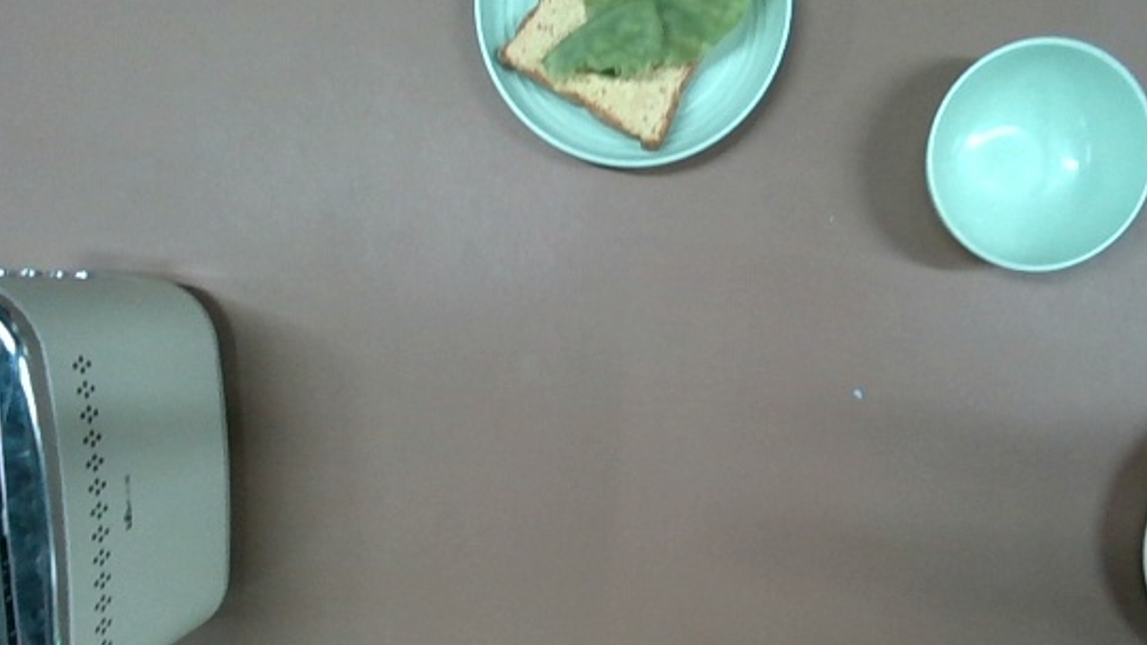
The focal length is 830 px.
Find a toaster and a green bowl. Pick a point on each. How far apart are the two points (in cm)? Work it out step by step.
Toaster: at (96, 375), depth: about 44.5 cm
Green bowl: at (1043, 143), depth: about 52.0 cm
Gap in the image plane: about 57.0 cm
Depth gap = 52.0 - 44.5 = 7.5 cm
Distance = sqrt(gap in the image plane^2 + depth gap^2) = sqrt(57.0^2 + 7.5^2) = 57.5 cm
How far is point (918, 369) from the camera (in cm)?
55.5
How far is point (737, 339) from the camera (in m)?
0.558
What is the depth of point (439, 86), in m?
0.544
